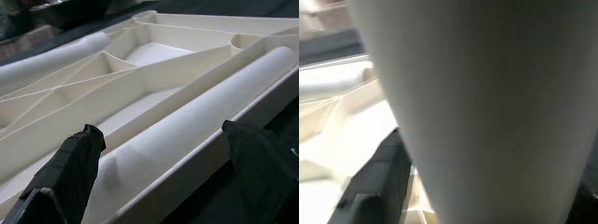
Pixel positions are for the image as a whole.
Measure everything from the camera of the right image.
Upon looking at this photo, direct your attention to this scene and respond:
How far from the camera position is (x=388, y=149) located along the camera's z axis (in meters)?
0.072

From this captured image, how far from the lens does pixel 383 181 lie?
0.061 m

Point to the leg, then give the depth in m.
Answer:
(491, 101), 0.043 m

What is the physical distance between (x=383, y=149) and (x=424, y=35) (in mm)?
46

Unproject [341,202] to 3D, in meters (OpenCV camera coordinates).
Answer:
(-0.028, 0.024, 0.057)

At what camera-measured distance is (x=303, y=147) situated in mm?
224

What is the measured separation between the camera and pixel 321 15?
91.0 centimetres

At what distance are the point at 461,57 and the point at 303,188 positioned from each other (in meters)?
0.203

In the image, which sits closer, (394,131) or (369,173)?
(369,173)

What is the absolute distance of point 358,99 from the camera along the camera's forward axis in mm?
271

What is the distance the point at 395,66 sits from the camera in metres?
0.047

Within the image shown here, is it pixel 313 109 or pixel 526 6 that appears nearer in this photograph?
pixel 526 6

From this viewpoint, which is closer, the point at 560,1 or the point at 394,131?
the point at 560,1

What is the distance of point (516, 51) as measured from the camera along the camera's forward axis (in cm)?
3.7

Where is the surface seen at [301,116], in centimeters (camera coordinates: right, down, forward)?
(-17.1, 0.5, 25.0)

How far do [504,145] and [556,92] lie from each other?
16 millimetres

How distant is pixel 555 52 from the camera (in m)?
0.037

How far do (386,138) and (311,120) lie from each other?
21.4 centimetres
